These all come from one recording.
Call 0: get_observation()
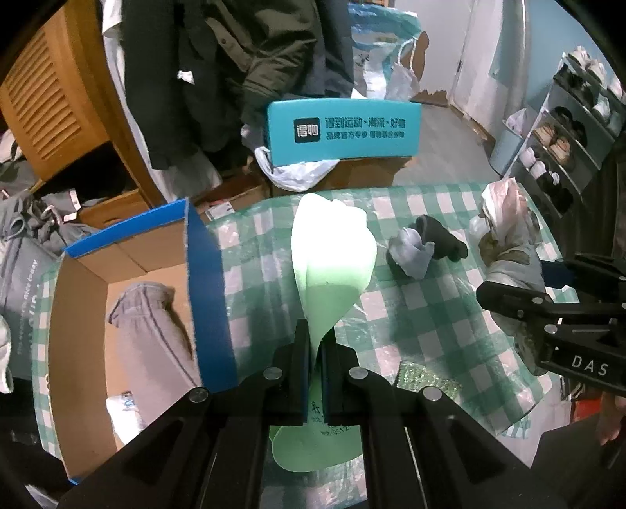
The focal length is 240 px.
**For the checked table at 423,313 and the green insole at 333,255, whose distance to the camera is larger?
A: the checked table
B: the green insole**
A

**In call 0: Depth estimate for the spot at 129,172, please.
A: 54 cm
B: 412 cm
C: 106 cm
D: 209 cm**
A

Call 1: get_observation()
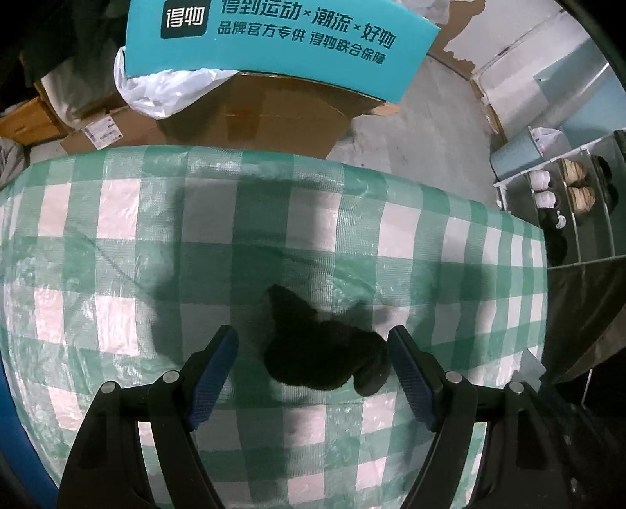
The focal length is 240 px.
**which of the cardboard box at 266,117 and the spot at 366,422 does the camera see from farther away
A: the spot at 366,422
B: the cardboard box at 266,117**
B

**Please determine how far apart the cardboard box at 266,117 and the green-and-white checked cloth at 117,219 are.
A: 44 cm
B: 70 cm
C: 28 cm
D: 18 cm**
C

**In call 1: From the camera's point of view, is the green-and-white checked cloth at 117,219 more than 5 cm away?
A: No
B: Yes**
B

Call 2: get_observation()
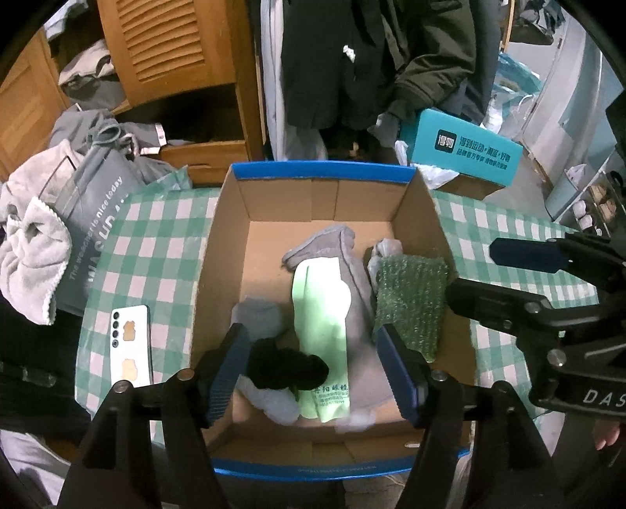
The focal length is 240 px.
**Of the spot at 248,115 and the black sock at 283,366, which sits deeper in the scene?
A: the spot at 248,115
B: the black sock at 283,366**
A

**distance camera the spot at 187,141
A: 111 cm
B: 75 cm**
B

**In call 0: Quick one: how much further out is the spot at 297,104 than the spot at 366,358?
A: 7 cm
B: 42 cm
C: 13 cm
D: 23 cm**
C

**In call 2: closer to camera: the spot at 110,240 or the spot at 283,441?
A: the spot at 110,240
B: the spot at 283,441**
B

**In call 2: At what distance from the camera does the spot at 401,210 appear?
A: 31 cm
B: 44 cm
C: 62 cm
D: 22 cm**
A

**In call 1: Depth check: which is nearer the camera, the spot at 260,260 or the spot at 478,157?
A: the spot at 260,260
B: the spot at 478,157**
A

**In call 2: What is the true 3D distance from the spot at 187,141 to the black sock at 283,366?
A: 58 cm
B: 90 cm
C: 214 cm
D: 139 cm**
B

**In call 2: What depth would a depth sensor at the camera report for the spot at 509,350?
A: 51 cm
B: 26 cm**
B

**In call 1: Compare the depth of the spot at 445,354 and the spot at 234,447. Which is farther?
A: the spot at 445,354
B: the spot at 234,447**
A

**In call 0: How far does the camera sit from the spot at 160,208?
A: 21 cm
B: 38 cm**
A

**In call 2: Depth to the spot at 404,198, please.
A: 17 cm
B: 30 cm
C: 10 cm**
B

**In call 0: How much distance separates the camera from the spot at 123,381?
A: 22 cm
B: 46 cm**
A

